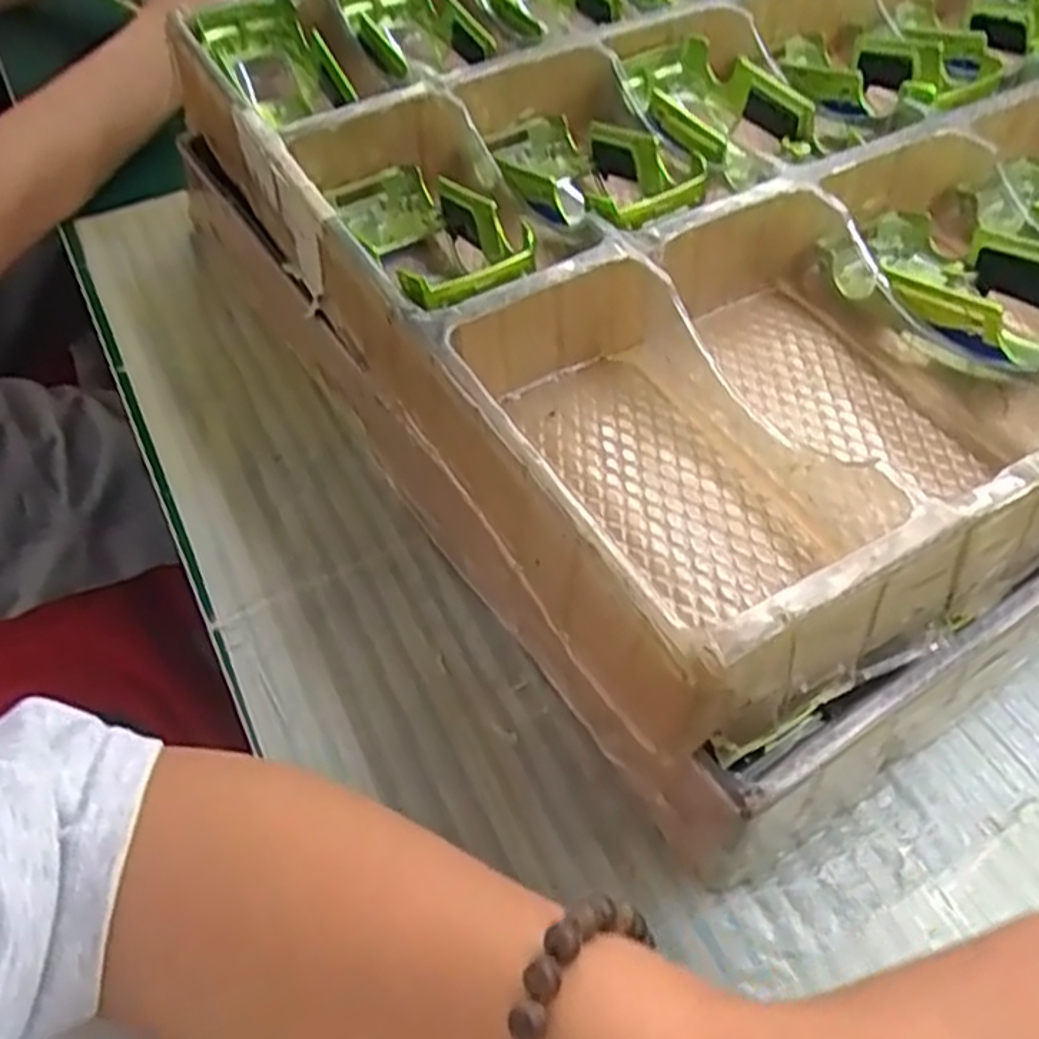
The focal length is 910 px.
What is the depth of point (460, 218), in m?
0.351
